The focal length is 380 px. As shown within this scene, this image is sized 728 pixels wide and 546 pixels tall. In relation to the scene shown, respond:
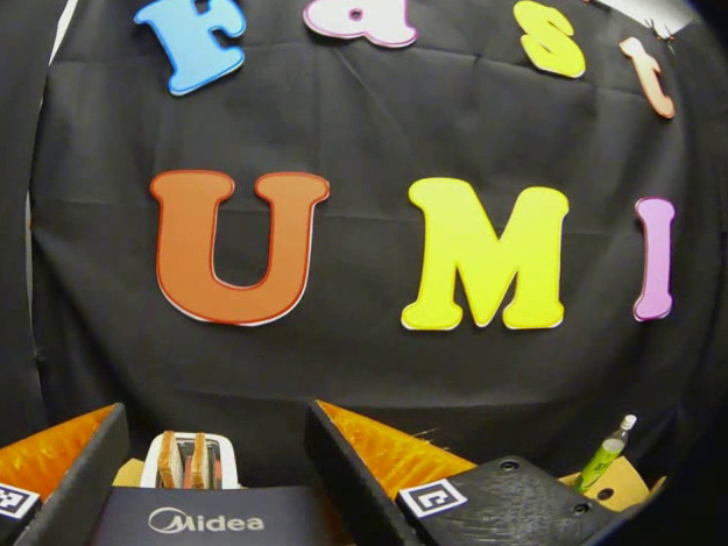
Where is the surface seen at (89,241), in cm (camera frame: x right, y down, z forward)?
(-52.4, -6.5, 57.0)

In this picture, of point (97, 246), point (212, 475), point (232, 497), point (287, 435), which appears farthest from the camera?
point (287, 435)

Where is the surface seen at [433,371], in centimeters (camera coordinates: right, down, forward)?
(14.9, 21.5, 70.2)

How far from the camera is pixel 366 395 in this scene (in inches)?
27.03

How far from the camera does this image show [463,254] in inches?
27.67

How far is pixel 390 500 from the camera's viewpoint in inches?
3.33

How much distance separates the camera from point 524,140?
69.7 centimetres

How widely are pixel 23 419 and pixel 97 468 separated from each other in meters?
0.82

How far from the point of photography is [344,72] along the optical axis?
2.130 feet

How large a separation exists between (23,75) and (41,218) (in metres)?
0.38

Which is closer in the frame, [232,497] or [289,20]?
[232,497]

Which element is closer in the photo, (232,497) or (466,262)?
(232,497)

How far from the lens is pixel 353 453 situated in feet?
0.37

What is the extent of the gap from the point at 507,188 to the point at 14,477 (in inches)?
31.77

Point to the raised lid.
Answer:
(207,529)

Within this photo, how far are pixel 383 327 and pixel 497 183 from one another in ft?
1.29

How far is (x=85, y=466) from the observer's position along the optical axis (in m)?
0.07

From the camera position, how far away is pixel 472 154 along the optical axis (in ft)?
2.28
